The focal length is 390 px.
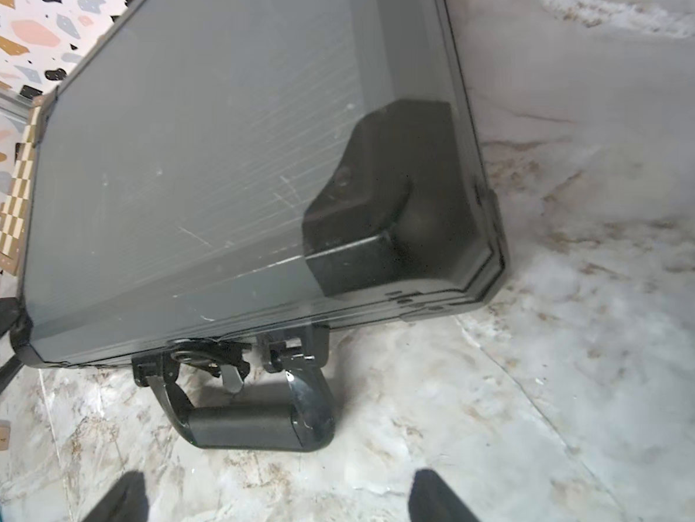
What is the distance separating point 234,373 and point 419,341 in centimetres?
11.1

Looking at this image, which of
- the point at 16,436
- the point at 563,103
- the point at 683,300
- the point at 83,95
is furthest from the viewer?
the point at 16,436

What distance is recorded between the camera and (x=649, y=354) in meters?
0.171

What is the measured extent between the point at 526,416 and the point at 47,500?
464mm

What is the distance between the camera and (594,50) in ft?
0.660

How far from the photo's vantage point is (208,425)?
0.245 meters

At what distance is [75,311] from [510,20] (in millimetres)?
282

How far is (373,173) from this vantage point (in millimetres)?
124

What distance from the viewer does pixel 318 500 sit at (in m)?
0.221

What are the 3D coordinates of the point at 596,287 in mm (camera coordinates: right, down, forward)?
(99, 11, 183)

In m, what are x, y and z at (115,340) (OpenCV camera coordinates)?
(-0.126, 0.040, 0.194)

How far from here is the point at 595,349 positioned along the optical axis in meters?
0.179

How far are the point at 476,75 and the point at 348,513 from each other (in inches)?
8.96

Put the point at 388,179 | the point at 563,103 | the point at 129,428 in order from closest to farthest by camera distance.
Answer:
the point at 388,179, the point at 563,103, the point at 129,428

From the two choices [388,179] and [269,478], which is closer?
[388,179]

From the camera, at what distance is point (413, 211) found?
0.119 m

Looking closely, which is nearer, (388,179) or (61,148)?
(388,179)

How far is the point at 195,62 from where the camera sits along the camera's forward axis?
0.187m

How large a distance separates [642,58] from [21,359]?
38.5 centimetres

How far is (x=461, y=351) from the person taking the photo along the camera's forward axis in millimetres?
202

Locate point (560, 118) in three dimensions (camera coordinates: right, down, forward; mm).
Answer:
(95, -61, 202)

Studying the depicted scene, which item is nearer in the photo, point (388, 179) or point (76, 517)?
point (388, 179)

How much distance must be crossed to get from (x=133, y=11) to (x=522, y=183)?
0.247 m
